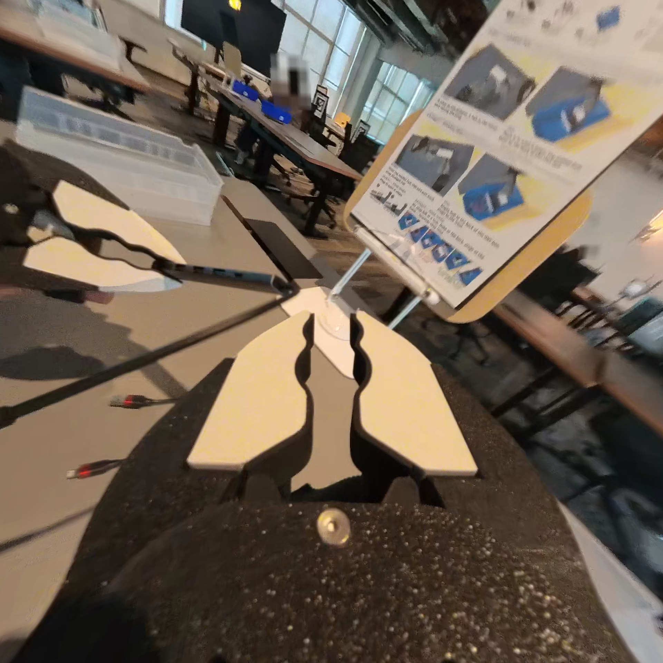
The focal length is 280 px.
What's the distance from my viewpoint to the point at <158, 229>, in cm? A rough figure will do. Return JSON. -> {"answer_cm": 52}
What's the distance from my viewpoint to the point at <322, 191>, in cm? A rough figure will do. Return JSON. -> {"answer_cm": 264}
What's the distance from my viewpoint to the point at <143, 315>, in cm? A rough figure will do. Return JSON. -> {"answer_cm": 37}
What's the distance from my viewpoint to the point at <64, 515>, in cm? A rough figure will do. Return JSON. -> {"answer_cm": 21}
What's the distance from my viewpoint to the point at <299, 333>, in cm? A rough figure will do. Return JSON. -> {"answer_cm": 11}
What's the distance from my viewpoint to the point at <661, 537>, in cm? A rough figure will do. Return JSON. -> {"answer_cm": 186}
